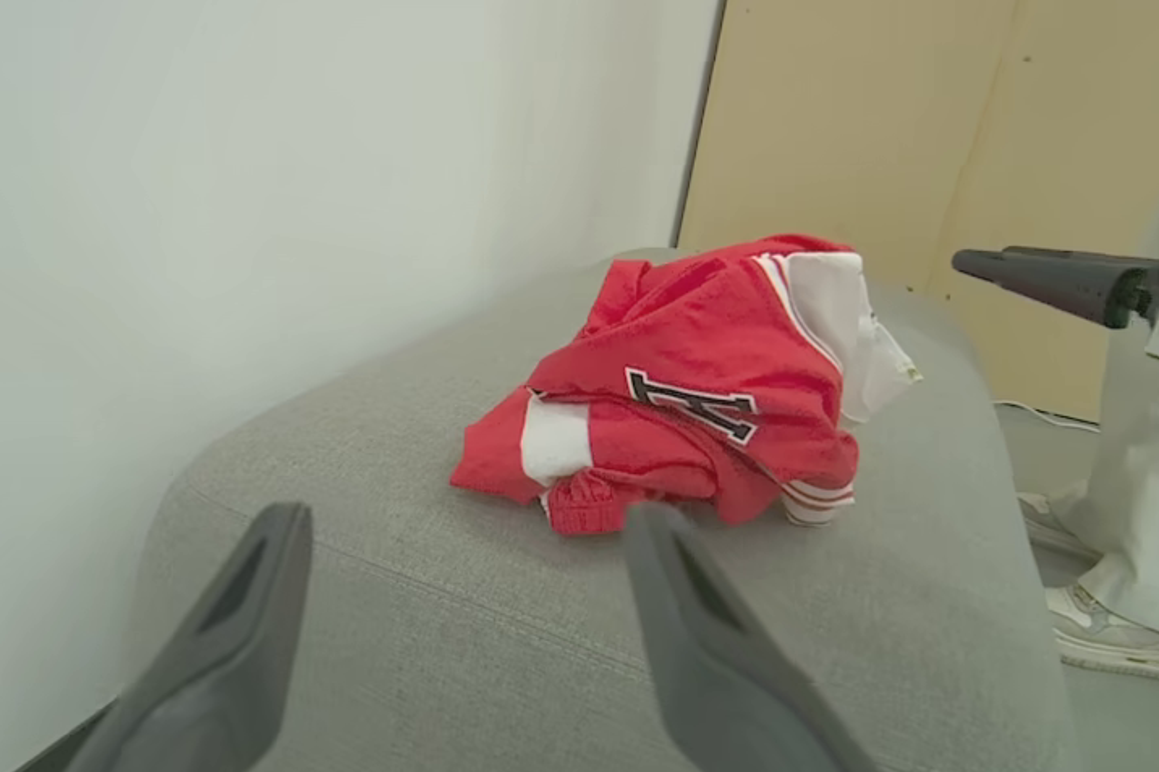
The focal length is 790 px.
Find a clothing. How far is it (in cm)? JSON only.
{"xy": [732, 358], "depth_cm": 38.9}
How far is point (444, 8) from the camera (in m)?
0.80
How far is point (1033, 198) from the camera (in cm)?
161.5
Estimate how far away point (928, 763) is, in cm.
33.3
